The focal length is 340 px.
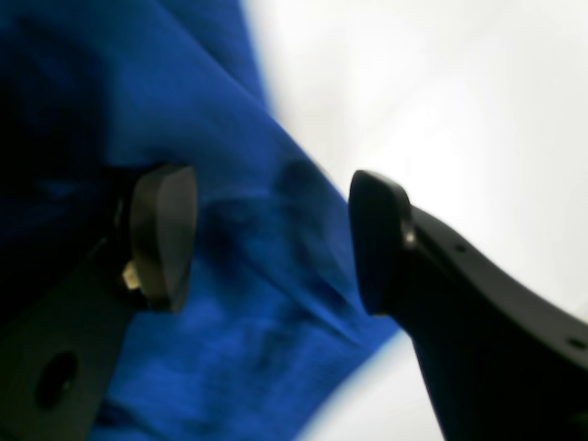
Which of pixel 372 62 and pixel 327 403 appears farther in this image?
pixel 327 403

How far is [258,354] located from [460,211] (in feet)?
0.43

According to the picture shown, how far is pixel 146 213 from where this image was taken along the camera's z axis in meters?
0.08

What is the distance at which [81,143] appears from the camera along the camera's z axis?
0.10 m

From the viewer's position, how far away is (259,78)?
11.3 cm

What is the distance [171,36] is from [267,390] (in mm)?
164

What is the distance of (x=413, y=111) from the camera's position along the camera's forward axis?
0.484 feet

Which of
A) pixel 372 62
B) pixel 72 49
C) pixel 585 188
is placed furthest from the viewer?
pixel 585 188

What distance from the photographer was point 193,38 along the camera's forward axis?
0.341 feet

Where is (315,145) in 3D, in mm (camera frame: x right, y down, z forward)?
(8, -29, 132)

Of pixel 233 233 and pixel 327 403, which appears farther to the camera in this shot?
pixel 327 403

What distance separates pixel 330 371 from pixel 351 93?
146mm

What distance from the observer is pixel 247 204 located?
133 mm

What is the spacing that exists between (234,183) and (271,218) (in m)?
0.02

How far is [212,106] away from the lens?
11.5 cm

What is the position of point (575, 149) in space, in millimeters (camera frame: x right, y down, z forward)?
(174, -44, 220)

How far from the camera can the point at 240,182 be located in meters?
0.13

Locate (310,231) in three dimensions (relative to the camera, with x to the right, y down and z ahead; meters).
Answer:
(0.007, 0.005, 0.146)

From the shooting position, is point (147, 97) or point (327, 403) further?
point (327, 403)

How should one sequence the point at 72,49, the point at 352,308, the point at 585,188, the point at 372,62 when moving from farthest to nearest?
the point at 585,188, the point at 352,308, the point at 372,62, the point at 72,49

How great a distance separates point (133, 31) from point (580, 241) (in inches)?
12.92

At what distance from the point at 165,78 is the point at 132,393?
0.426ft

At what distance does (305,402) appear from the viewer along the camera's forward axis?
19.1cm
